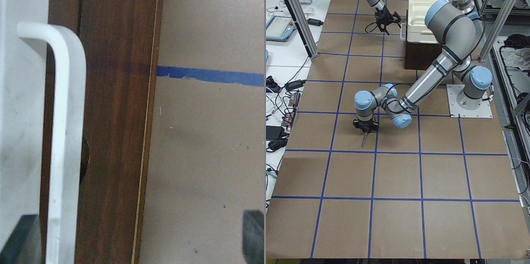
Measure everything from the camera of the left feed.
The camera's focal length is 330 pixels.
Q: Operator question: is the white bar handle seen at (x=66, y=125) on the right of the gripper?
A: No
